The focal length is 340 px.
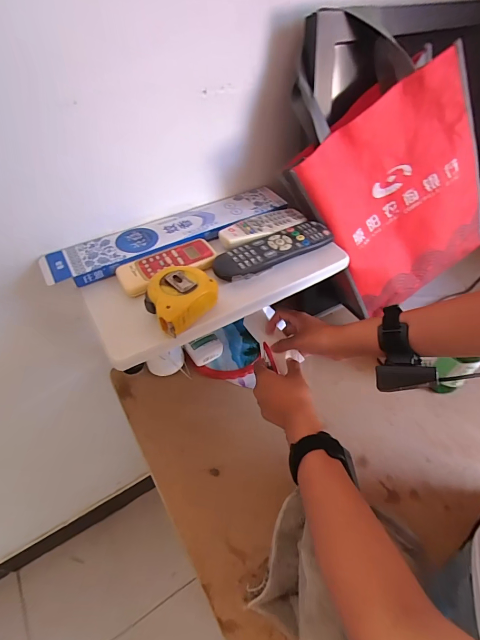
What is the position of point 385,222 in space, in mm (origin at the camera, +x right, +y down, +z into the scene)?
(236, -158, 554)

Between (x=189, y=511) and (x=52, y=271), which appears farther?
(x=189, y=511)

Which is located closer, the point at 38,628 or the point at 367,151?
the point at 367,151

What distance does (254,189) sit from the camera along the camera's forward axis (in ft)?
1.899

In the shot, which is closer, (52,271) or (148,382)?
(52,271)

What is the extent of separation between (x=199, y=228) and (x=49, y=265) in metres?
0.209

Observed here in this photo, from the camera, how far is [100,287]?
1.480 feet

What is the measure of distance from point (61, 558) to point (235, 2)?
1.436 meters

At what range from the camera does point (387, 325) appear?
1.405ft

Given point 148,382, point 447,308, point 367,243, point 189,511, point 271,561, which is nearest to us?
point 447,308

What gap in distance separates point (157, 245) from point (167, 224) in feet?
0.172

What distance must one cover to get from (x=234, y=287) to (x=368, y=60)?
15.50 inches

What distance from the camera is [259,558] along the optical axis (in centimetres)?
45.1

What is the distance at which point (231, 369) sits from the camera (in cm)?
64.4

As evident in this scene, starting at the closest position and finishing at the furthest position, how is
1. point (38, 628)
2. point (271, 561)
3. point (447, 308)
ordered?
point (447, 308), point (271, 561), point (38, 628)

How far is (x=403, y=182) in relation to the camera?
20.78 inches

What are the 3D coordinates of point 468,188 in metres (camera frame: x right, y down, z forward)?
(0.363, -0.210, 0.545)

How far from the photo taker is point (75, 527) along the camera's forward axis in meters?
1.097

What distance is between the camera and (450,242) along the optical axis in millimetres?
589

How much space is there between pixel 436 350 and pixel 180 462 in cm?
39.2

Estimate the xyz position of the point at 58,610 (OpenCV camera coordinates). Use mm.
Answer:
(-535, 856, 1009)

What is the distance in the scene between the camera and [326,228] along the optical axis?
0.513m

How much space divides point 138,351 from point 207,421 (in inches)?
9.20
